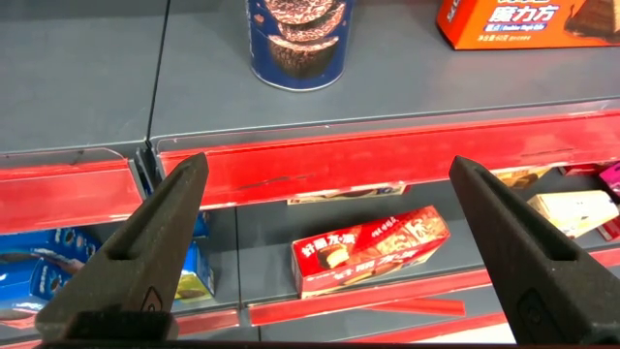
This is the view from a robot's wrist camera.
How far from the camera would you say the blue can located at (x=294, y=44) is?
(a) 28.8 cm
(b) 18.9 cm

b

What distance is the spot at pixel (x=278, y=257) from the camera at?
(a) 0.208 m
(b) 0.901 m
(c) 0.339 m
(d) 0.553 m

d

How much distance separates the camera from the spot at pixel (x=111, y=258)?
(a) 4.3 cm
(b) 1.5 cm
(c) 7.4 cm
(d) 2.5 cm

c

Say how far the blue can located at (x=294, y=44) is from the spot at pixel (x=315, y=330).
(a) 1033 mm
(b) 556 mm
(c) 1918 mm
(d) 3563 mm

b

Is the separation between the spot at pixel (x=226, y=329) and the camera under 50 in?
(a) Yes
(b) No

a

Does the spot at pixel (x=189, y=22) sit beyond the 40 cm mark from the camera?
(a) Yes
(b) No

b

